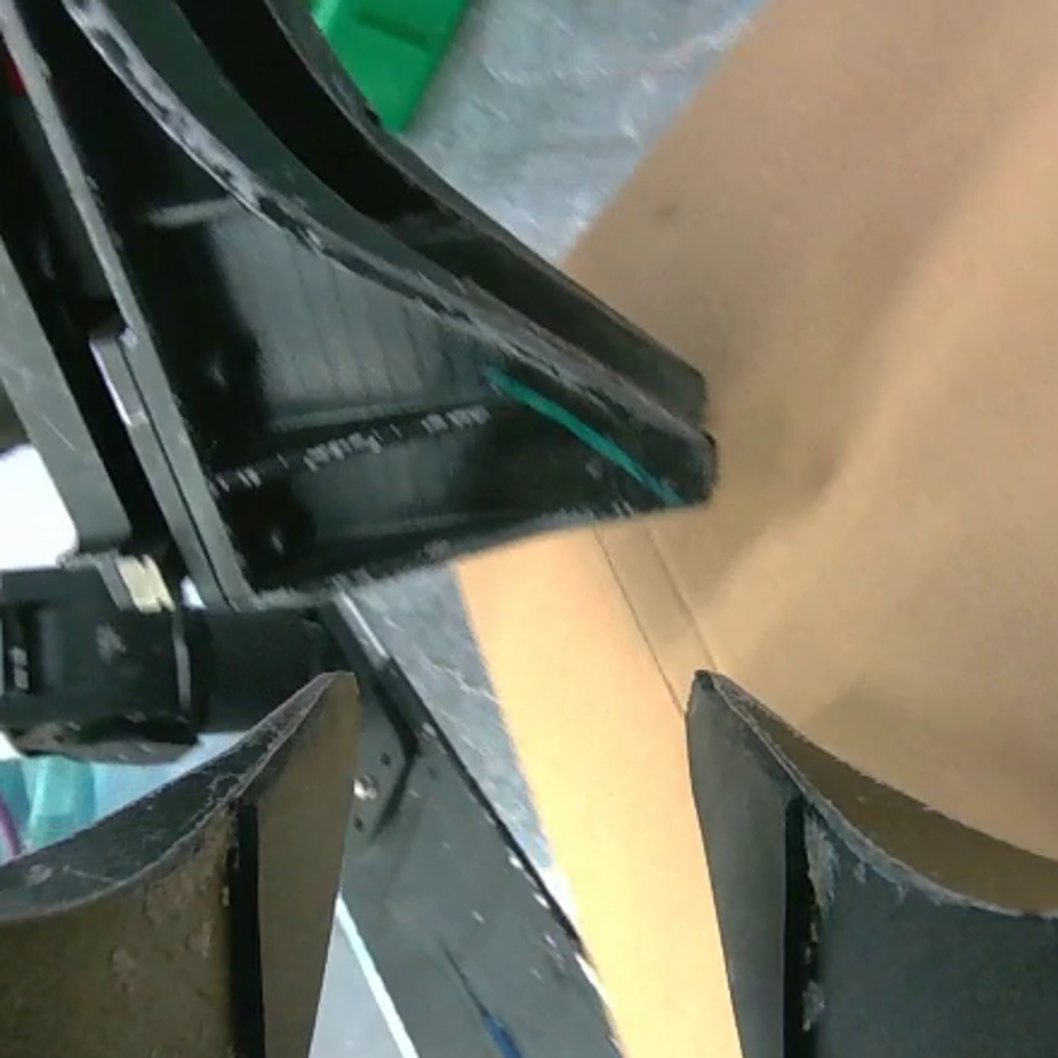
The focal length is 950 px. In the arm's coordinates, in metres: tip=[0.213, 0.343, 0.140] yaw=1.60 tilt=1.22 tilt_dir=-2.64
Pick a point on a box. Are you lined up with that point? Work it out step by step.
Box: pixel (1020, 362)
Spot straight below the gripper: (734, 690)
Error right in the image ≈ 0.055 m
Error up in the image ≈ 0.052 m
Image right, in the arm's axes = (cos(yaw), sin(yaw)) = (cos(1.60), sin(1.60)) = (-0.029, 1.000)
Image up, in the arm's axes = (-sin(yaw), cos(yaw)) = (-1.000, -0.029)
Move = error right · image right + error up · image up = 0.055 · (-0.029, 1.000) + 0.052 · (-1.000, -0.029) = (-0.054, 0.053) m
Goal = tip + move = (0.213, 0.343) + (-0.054, 0.053) = (0.159, 0.396) m
Distance to move = √((-0.054)² + 0.053²) = 0.076 m
Lined up (within 0.02 m)? 0.076 ≥ 0.02, so no
